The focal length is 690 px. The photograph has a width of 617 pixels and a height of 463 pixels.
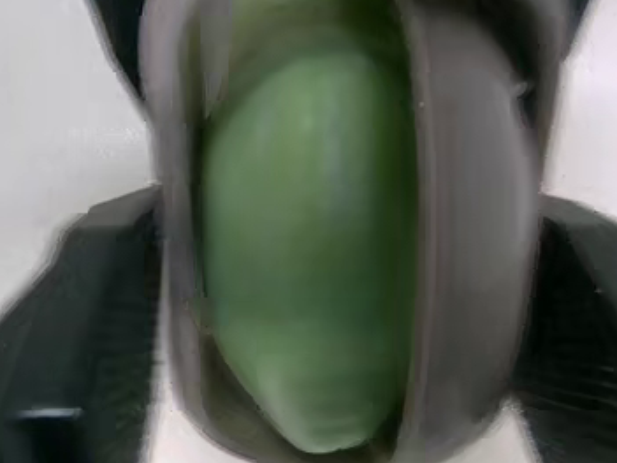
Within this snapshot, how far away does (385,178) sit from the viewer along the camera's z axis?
2.67 inches

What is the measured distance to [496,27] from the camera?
76mm

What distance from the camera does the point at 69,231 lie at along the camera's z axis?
77mm

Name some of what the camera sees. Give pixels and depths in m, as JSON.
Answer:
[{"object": "green soap", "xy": [299, 210], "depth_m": 0.069}]

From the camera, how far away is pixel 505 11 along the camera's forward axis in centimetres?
7.6

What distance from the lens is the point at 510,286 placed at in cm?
6.8

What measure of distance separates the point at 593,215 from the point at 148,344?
5.3 cm

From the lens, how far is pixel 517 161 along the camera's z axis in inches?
2.64

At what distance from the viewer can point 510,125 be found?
67mm

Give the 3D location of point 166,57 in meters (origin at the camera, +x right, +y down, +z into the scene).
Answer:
(-0.015, -0.019, 0.071)

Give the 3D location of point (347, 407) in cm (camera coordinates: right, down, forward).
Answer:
(0.4, 1.8, 7.5)

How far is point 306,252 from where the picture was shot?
0.07m

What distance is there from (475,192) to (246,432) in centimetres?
4.3
